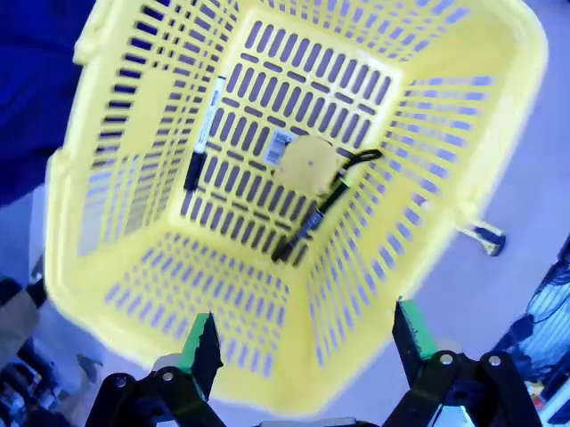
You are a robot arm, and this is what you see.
**Question:** Range to the point at (344, 105)? In inches, please.
**Answer:** 12.8in.

**Question:** Range to the point at (392, 381)? In inches, please.
**Answer:** 17.7in.

**Question:** Range to the point at (354, 24)? In inches, please.
**Answer:** 9.9in.

**Question:** Range to the point at (239, 34)? In inches, please.
**Answer:** 12.1in.

